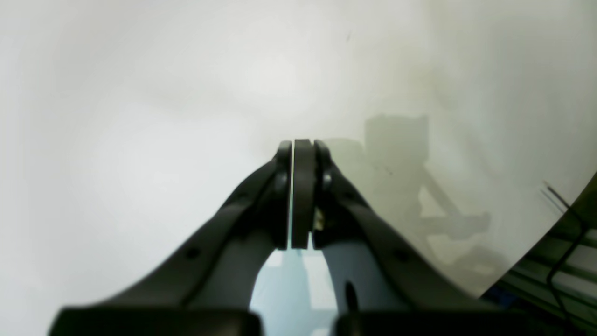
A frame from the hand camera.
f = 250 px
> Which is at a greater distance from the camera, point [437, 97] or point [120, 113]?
point [437, 97]
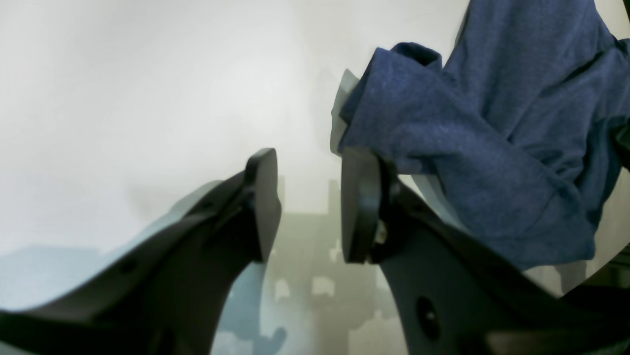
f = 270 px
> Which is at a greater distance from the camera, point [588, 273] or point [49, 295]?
point [588, 273]
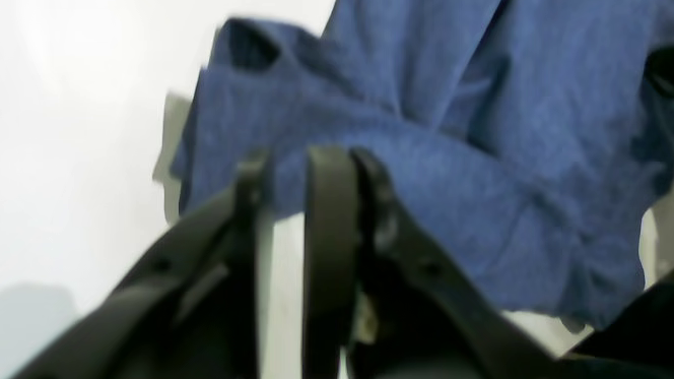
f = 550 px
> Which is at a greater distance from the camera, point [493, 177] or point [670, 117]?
point [670, 117]
